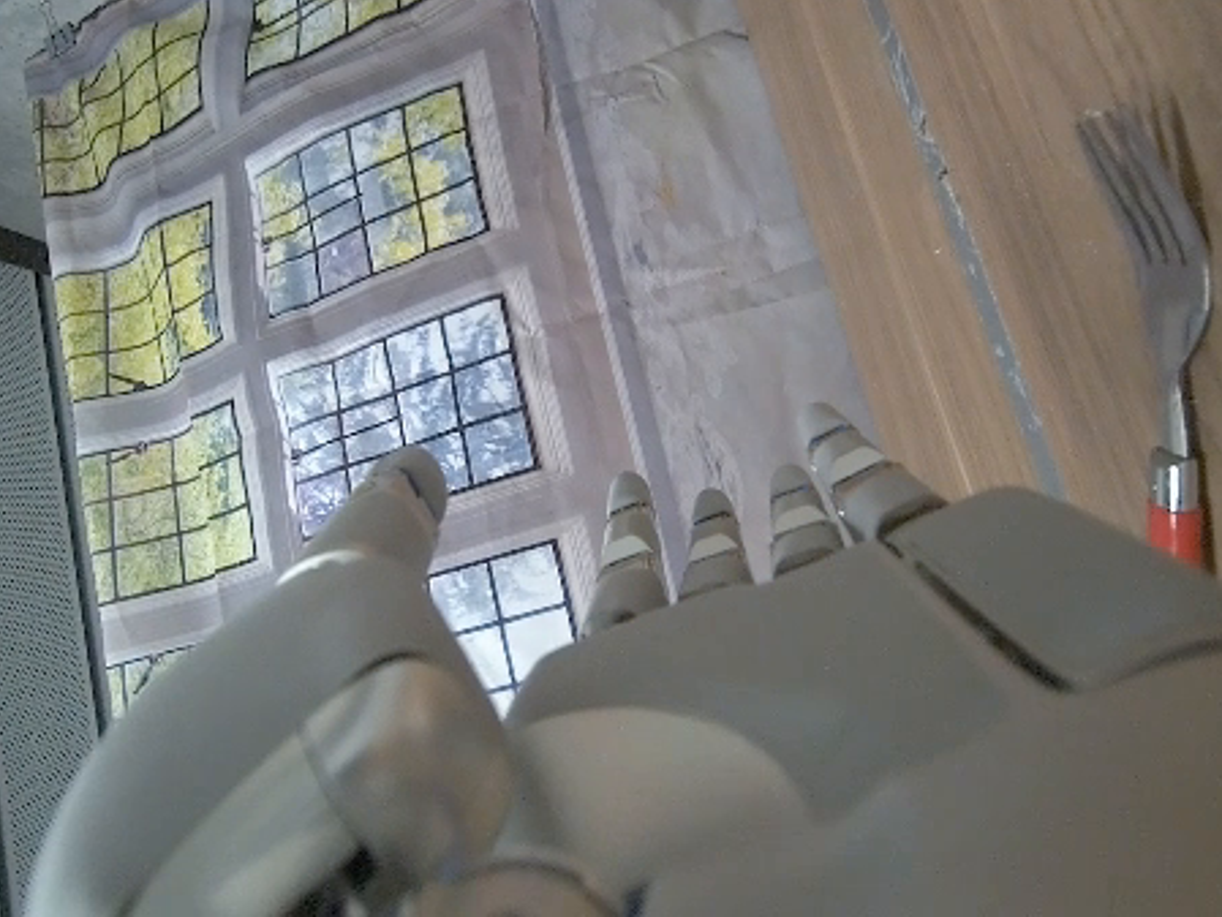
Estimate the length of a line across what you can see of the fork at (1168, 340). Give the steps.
Real size ≈ 12.1 cm
Edges: (1128, 108), (1205, 548)
Size in pixels = √((1205 − 1128)² + (548 − 108)²) = 447 px
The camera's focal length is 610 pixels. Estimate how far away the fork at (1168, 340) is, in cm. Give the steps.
Distance = focal length × real size ÷ size in pixels = 610 × 12.1 ÷ 447 = 16.5 cm
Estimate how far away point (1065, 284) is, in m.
0.216
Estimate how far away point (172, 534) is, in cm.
70.6
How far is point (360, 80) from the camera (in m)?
0.673
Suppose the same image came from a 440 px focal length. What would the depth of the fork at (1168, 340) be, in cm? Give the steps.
Distance = focal length × real size ÷ size in pixels = 440 × 12.1 ÷ 447 = 11.9 cm
